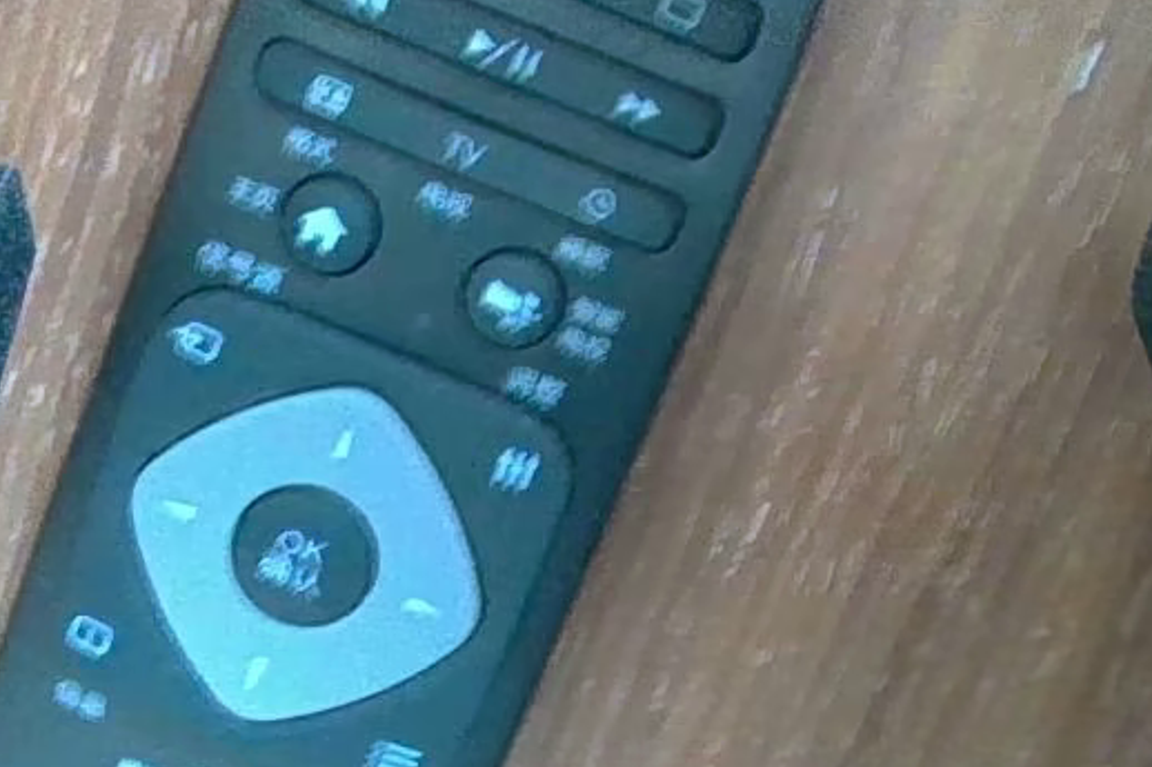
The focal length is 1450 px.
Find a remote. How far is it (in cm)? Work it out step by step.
Position in the image: (363, 419)
Edge pixels: (122, 296), (618, 489)
Apparent size = sqrt((618 - 122)^2 + (489 - 296)^2) = 532 px
Physical size ≈ 4.9 cm
Depth = focal length * physical size / apparent size = 1450 * 4.9 / 532 = 13.4 cm
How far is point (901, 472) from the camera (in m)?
0.15
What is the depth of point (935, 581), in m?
0.15
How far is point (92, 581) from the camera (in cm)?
13.6
